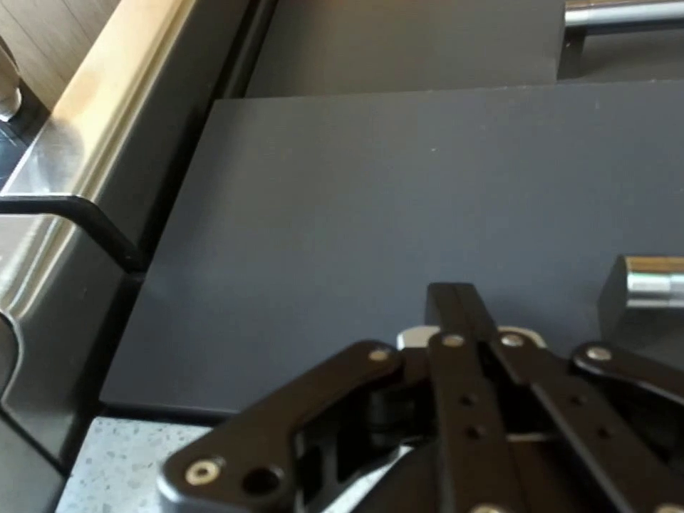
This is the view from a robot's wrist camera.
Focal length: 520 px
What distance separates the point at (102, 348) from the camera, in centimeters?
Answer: About 18.7 centimeters from the camera.
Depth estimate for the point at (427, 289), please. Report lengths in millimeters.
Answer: It's 168 millimeters away.
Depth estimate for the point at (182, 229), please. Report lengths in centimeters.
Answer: Close to 21.4 centimeters.
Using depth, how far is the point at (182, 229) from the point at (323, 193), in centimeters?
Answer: Roughly 5.9 centimeters.
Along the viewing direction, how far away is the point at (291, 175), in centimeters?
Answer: 22.0 centimeters.
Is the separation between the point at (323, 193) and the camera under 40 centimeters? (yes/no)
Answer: Yes
